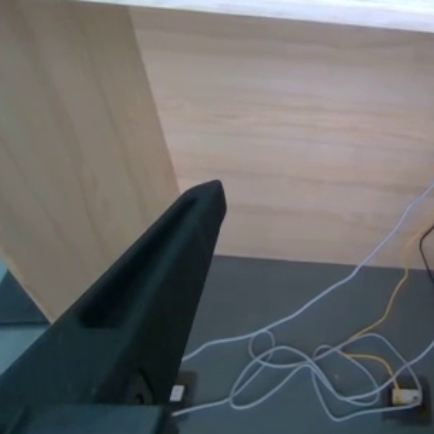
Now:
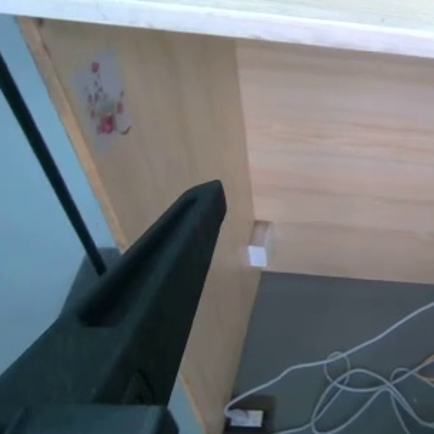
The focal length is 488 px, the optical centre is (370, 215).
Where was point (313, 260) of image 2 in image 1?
[246, 242]
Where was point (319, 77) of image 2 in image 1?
[218, 57]
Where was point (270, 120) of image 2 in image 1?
[179, 101]
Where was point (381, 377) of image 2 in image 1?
[304, 354]
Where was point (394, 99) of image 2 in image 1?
[293, 78]
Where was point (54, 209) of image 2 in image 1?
hidden
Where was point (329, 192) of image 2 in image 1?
[248, 172]
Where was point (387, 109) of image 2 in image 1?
[289, 88]
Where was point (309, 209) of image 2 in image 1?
[232, 190]
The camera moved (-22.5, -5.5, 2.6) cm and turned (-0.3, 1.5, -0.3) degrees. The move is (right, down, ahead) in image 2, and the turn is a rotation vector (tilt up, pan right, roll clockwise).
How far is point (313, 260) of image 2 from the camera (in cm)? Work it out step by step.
Same point in image 1: (246, 242)
Lens distortion: small
Without the rotation = (246, 242) rotated by (0.3, -1.5, 0.3) degrees = (232, 239)
Parallax in x = 232 - 313 = -81 px
Pixels from centre = 232 - 370 = -138 px
Depth = (focal length * move right - pixels from centre * move ahead) / parallax = (488 * (-22.5) - (-138) * 2.6) / (-81) = (-10980 - (-358.8)) / (-81) = -10621.2 / (-81) = 131.1 cm
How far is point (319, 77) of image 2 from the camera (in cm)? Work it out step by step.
Same point in image 1: (218, 57)
Lens distortion: small
Without the rotation = (218, 57) rotated by (0.3, -1.5, 0.3) degrees = (204, 52)
Parallax in x = 204 - 319 = -115 px
Pixels from centre = 204 - 370 = -166 px
Depth = (focal length * move right - pixels from centre * move ahead) / parallax = (488 * (-22.5) - (-166) * 2.6) / (-115) = (-10980 - (-431.6)) / (-115) = -10548.4 / (-115) = 91.7 cm
